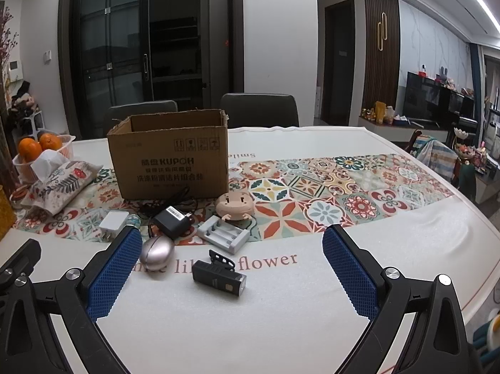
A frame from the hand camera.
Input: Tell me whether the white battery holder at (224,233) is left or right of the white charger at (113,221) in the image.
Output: right
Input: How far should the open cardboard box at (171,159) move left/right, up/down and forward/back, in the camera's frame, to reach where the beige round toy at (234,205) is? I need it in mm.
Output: right: 115 millimeters / down: 78 millimeters / back: 24 millimeters
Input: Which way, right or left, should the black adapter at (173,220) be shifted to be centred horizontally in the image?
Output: right
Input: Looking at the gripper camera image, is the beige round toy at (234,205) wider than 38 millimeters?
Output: yes
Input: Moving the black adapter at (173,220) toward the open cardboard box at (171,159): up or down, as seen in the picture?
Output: up
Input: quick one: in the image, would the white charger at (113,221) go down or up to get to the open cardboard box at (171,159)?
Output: up
